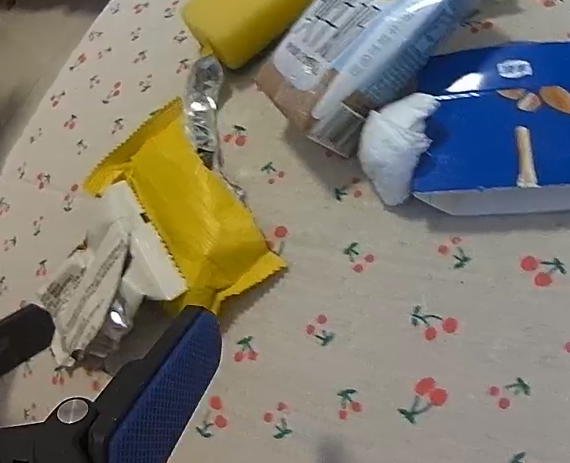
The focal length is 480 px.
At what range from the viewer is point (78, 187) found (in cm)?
27.9

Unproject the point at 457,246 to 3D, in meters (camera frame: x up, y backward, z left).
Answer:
(-0.006, -0.177, -0.067)

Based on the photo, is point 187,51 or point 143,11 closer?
point 187,51

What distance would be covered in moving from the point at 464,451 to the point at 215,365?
0.09m

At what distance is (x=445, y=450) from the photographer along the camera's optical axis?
14.9 cm

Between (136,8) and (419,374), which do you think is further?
(136,8)

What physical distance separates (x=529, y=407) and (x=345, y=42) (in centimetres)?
15.5

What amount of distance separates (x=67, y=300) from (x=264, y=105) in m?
0.14

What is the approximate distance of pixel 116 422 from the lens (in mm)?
79

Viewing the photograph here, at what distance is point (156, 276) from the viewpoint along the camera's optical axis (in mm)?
201

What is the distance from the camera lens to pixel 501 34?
209 millimetres

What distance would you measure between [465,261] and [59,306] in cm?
19.9

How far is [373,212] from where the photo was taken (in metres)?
0.20

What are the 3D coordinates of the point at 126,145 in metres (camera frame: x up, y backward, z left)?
(0.045, -0.257, 0.092)

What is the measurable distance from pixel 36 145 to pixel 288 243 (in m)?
0.23

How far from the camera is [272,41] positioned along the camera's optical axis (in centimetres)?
26.2

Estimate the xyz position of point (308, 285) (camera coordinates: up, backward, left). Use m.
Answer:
(-0.022, -0.195, -0.009)

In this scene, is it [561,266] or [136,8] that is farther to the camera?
[136,8]

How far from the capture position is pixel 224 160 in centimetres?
24.0

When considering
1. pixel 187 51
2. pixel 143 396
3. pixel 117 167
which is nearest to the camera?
pixel 143 396

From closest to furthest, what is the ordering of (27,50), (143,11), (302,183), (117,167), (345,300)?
1. (345,300)
2. (302,183)
3. (117,167)
4. (143,11)
5. (27,50)

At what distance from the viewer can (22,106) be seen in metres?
1.00

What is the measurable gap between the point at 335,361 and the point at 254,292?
47 mm
